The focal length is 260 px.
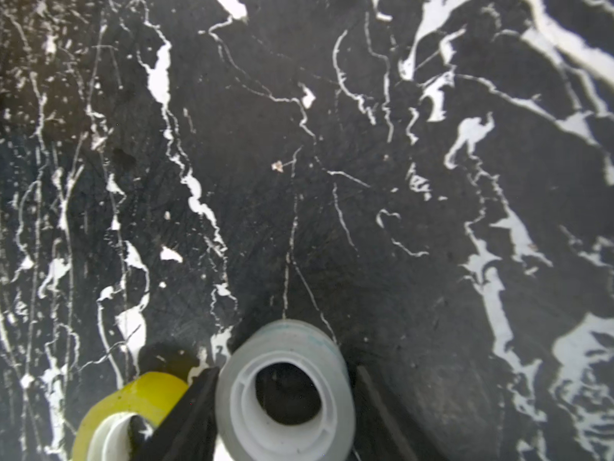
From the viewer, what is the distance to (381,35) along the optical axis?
11.0cm

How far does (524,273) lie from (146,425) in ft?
0.528

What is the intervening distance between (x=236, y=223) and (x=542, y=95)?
12.5cm

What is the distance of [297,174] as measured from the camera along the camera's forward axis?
0.357ft

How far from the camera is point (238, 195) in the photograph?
11.0 centimetres

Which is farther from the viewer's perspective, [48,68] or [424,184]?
[48,68]

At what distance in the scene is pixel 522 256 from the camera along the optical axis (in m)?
0.098

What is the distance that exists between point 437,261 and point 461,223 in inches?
0.62

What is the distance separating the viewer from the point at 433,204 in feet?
0.337

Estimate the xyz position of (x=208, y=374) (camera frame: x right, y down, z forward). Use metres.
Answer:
(-0.033, 0.045, 0.083)

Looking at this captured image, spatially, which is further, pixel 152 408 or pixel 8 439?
pixel 8 439

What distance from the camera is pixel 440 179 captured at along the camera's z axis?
10.3 centimetres

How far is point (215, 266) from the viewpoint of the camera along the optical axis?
10.9 centimetres

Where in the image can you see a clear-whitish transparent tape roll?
(291, 339)

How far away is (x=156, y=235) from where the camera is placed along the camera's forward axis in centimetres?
11.2

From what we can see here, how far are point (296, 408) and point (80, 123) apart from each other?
16.0 centimetres

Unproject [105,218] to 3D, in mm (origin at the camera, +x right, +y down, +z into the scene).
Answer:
(-96, -5, 116)

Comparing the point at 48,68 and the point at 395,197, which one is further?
the point at 48,68
